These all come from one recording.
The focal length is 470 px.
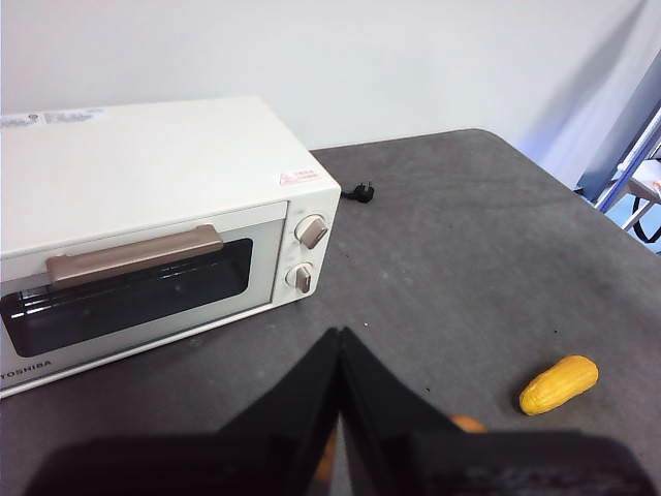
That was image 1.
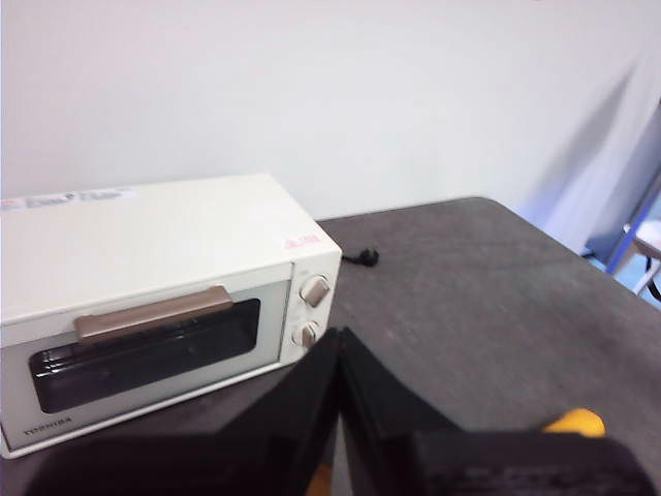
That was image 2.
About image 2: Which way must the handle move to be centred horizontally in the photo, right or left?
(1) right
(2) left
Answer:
(1) right
